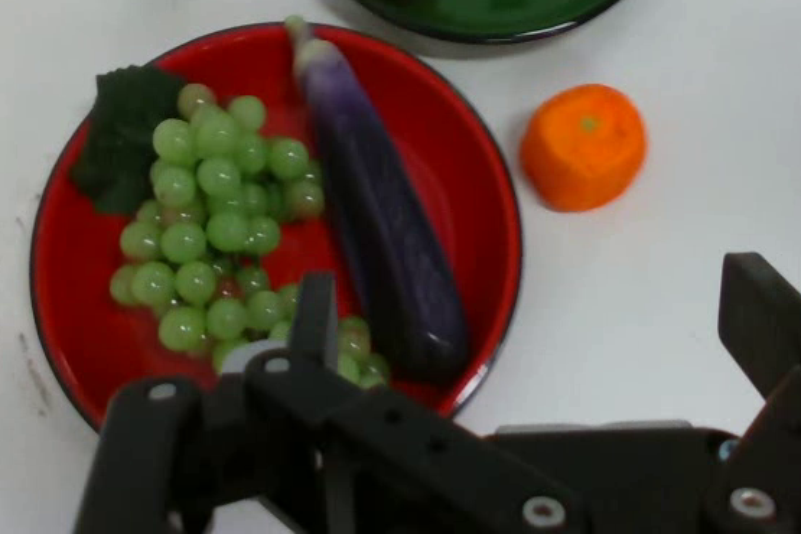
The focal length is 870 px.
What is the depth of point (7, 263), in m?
0.469
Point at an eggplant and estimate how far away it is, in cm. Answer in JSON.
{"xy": [394, 256], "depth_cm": 41.4}
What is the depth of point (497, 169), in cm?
44.3
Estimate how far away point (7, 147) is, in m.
0.493
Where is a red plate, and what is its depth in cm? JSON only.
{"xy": [100, 345], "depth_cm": 43.3}
